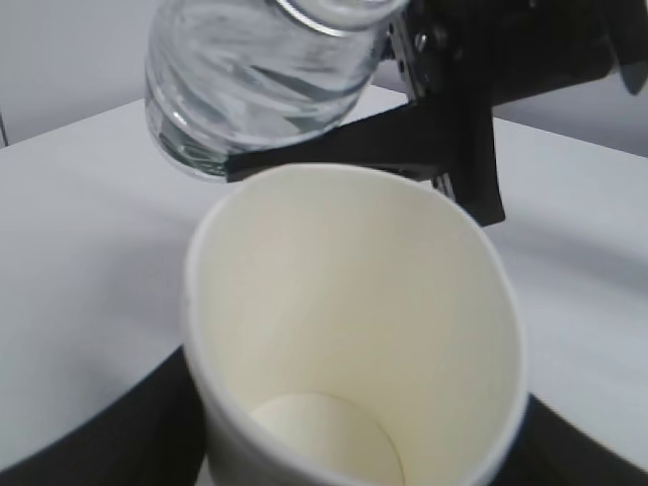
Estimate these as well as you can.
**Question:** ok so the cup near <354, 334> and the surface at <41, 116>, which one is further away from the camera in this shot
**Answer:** the surface at <41, 116>

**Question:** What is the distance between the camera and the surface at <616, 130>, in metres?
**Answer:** The camera is 0.591 metres from the surface at <616, 130>.

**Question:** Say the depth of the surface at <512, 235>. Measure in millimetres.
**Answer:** The surface at <512, 235> sits about 381 millimetres away.

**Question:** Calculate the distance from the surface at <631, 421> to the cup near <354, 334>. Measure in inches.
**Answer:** About 7.5 inches apart.

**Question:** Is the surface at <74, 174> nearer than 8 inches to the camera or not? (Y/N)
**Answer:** N

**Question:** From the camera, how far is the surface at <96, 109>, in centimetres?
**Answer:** The camera is 47.7 centimetres from the surface at <96, 109>.

